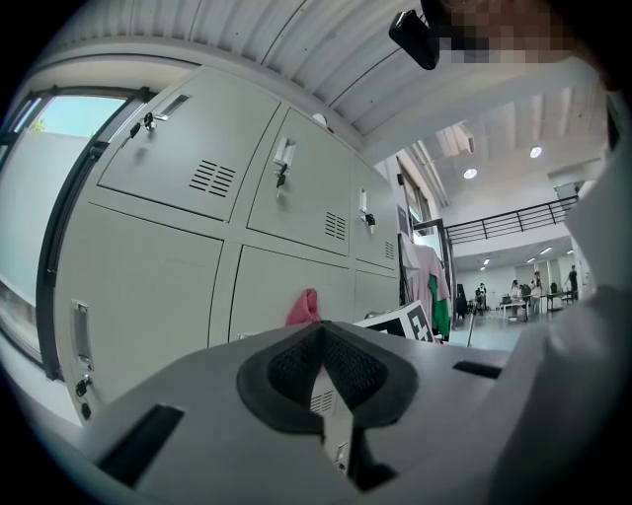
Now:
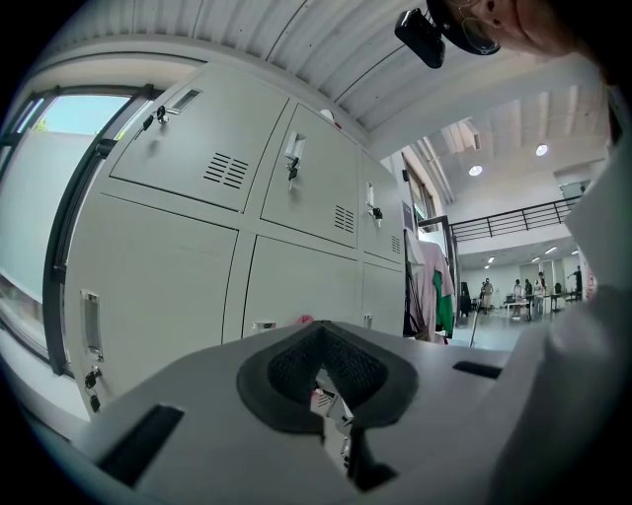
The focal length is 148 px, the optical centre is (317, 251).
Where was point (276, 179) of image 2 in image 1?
[263, 186]
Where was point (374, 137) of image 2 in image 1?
[369, 141]
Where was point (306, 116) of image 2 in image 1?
[297, 121]
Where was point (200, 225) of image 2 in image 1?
[185, 235]
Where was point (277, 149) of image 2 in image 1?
[266, 155]
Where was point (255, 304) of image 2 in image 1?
[241, 315]
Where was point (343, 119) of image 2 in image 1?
[337, 124]
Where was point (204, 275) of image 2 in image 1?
[189, 286]
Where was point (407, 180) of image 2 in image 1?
[402, 183]
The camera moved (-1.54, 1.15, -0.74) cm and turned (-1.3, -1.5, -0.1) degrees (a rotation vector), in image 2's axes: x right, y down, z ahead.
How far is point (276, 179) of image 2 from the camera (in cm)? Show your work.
In image 1: (263, 186)
Lens distortion: small
Without the rotation = (263, 186) rotated by (1.3, 1.5, 0.1) degrees = (267, 182)
Disparity in x = 267 - 276 = -9 px, too small to triangulate
Depth ≈ 28.4 cm
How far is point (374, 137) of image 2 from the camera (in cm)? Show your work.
In image 1: (369, 141)
Lens distortion: too large to triangulate
Depth ≈ 123.6 cm
